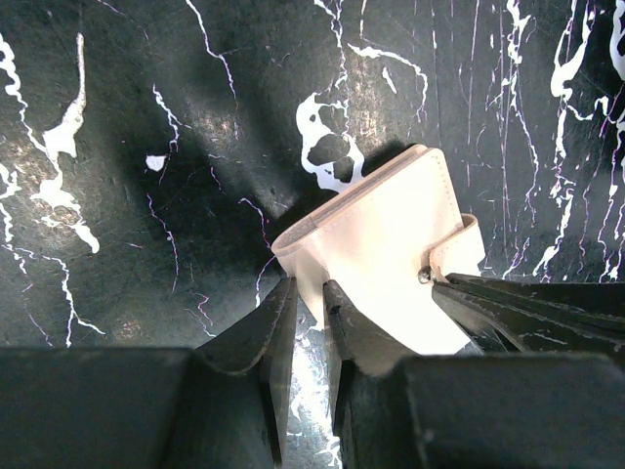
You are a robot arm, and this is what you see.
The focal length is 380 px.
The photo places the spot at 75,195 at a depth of 0.12 meters.
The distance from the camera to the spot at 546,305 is 0.11 meters.
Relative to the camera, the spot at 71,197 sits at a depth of 0.12 meters.
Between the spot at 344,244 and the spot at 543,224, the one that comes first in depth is the spot at 344,244.
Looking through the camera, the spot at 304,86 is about 0.13 meters away.
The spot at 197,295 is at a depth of 0.14 meters.
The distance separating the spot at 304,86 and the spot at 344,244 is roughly 0.06 meters.
